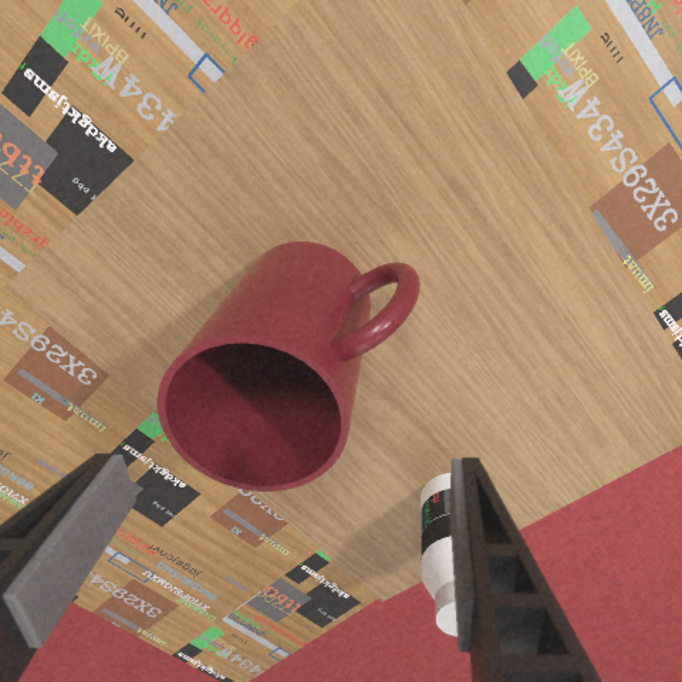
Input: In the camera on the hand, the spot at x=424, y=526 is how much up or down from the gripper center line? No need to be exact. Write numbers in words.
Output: Down by seven inches
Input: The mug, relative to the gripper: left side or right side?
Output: Left
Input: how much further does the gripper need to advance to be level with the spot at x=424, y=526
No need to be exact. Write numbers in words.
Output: Six inches
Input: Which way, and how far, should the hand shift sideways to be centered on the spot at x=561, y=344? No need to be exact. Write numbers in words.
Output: Right by four inches
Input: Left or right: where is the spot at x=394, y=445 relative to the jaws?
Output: Right
